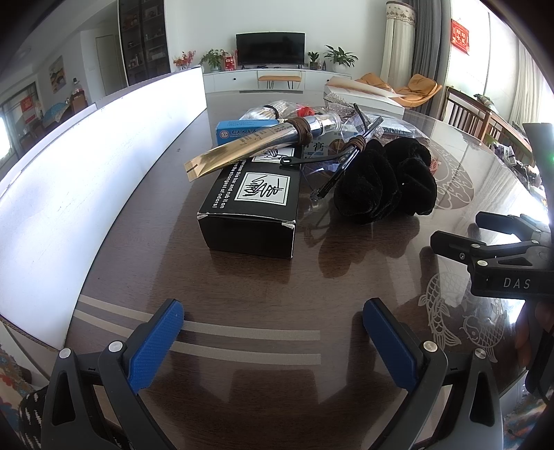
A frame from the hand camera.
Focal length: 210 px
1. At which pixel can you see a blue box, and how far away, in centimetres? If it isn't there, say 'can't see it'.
(242, 129), 18.3 cm
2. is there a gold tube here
Yes.
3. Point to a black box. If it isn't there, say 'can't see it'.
(252, 204)
